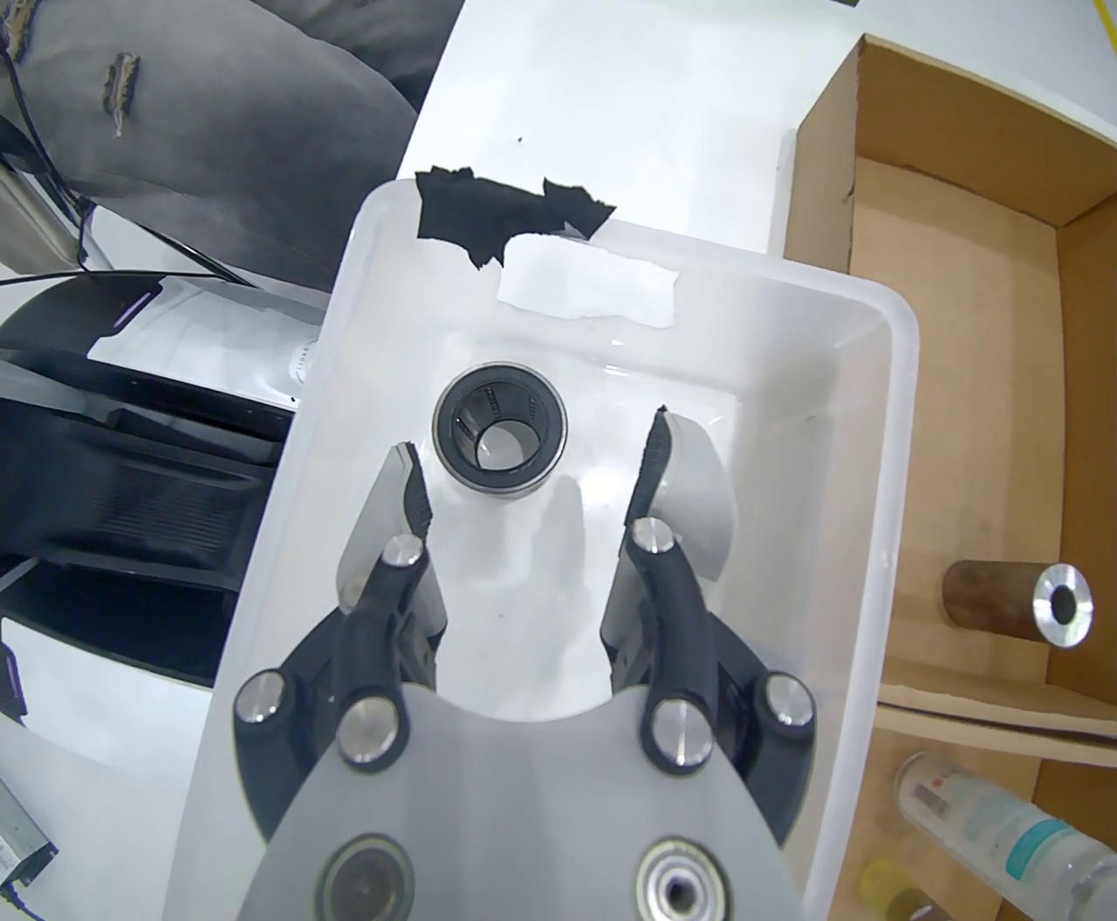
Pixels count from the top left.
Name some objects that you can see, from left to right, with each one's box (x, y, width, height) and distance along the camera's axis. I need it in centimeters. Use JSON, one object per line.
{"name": "black and white device", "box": [0, 271, 324, 414], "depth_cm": 56.7}
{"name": "white plastic bin", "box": [166, 181, 752, 740], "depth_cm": 18.2}
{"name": "black and white device", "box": [230, 408, 586, 513], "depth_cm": 5.1}
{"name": "black tape", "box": [415, 167, 200, 102], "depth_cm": 14.6}
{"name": "black cylindrical bearing", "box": [433, 364, 133, 131], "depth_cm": 18.7}
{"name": "white paper piece", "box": [497, 234, 181, 94], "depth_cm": 17.0}

